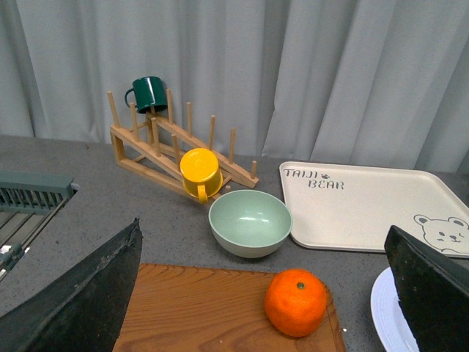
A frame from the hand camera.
Operator: Distance from the jaw tips to the plate at 391,325 along the approach axis? A rough figure will do.
Robot: 14 centimeters
Operator: Distance from the jaw tips to the orange at 295,302 along the approach axis? A rough figure will do.
Robot: 14 centimeters
Operator: Distance from the jaw tips to the wooden board at 186,308 along the approach axis? A rough figure will do.
Robot: 17 centimeters
Operator: Lining up with the plate at 391,325 — what's the left/right and up/down move for the gripper? A rough figure will do.
Robot: 19 centimeters to the right; 27 centimeters down
